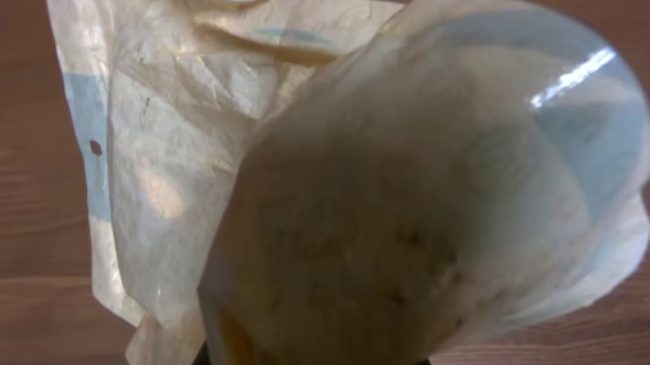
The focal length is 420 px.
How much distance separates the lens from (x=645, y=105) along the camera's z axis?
42.0cm

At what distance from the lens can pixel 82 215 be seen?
37.1 cm

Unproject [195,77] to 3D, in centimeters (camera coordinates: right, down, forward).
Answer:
(-4.3, -3.4, 13.3)

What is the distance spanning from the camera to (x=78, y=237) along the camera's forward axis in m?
0.37

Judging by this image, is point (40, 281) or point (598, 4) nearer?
point (40, 281)

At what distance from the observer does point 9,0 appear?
15.40 inches

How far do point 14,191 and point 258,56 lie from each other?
1.174ft

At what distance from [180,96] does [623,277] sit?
1.406 feet

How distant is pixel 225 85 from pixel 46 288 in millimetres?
341

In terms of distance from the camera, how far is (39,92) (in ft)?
1.25

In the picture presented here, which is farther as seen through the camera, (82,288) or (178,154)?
(82,288)

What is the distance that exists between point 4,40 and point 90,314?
28.3 centimetres

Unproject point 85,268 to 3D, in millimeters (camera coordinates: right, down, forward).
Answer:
(-219, 79, 365)

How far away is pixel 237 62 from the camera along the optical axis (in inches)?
5.37

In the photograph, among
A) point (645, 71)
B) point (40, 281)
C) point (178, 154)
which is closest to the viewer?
point (178, 154)

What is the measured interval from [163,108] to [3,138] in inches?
13.82

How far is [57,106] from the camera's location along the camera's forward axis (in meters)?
0.38

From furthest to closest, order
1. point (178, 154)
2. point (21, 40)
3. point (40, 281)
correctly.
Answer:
point (21, 40)
point (40, 281)
point (178, 154)

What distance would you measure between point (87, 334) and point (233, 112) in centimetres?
33.0

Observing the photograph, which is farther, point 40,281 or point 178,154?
point 40,281

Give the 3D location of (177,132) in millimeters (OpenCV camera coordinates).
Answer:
(-49, -17, 134)

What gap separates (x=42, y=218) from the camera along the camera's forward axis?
36.8 centimetres

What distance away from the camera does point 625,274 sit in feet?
1.30
